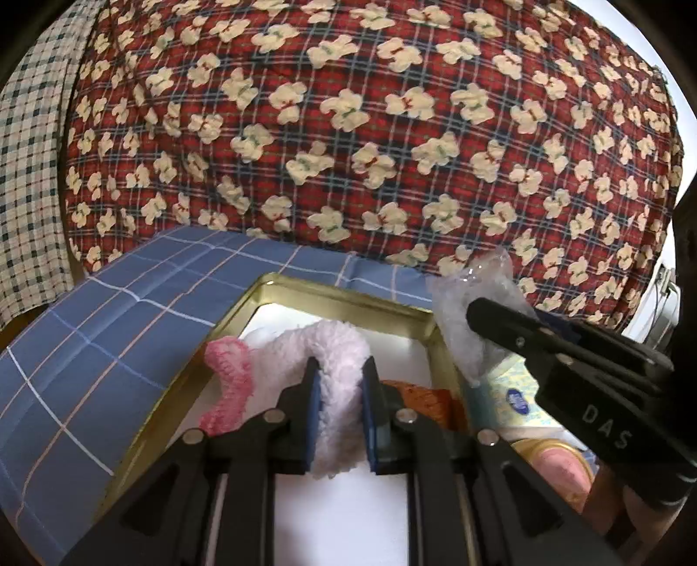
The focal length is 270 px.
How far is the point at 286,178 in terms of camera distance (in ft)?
1.330

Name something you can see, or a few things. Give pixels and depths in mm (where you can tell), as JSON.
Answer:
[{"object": "crumpled clear plastic bag", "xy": [461, 322]}, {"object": "gold tin", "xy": [348, 297], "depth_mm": 278}, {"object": "white fluffy cloth", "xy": [336, 418], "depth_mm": 95}]

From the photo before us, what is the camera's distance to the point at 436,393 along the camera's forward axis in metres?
0.187

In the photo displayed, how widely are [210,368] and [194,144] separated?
16.81 inches

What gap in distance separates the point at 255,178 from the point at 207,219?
16.0 cm

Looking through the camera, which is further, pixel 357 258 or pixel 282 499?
pixel 357 258

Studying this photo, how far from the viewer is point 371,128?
34.4 cm

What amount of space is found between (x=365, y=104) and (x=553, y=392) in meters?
0.419

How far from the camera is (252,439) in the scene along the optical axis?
6.7 cm

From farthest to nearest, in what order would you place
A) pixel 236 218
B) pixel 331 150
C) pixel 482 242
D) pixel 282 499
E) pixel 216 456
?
pixel 236 218
pixel 482 242
pixel 331 150
pixel 282 499
pixel 216 456

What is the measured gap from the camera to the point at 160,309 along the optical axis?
0.839 ft

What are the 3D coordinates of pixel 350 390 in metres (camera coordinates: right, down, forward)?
(0.004, 0.035, 0.097)

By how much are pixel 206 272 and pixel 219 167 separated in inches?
8.32

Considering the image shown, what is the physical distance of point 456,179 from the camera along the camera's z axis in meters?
0.376

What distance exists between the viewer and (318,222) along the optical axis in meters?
0.450

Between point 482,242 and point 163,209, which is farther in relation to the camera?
point 163,209

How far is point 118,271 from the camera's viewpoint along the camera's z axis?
0.967 ft

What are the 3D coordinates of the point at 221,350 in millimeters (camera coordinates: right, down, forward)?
(-82, 36, 167)
